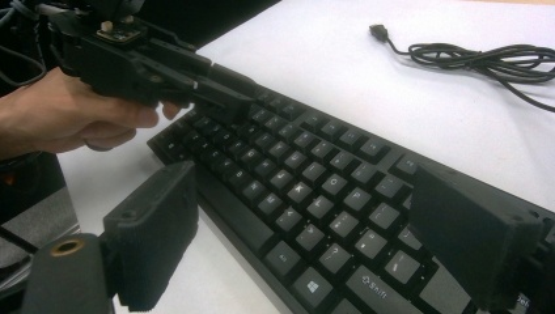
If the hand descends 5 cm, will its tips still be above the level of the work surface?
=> Yes
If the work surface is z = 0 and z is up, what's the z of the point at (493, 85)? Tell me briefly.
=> It's 0.0 cm up.
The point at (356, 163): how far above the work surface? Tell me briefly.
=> Its height is 2.0 cm.
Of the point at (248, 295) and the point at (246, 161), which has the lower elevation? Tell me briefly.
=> The point at (248, 295) is lower.
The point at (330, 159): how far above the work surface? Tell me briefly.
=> Its height is 1.9 cm.
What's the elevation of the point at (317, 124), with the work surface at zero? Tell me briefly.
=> It's 2.3 cm up.
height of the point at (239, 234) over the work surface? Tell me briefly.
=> It's 1.7 cm up.
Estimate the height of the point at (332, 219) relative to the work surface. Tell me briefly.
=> Its height is 1.8 cm.
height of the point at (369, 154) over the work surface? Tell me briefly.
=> Its height is 2.3 cm.
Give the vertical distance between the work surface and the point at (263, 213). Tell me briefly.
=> Its height is 2.0 cm.
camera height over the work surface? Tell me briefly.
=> The camera is at 17.5 cm.
